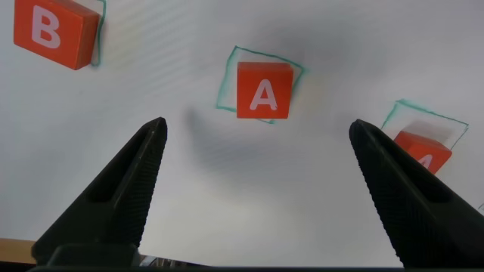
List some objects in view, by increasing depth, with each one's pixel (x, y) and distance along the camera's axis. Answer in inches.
- red letter block: [62, 32], 4.6 in
- red letter block: [264, 89], 5.2 in
- red letter block: [432, 155], 6.1 in

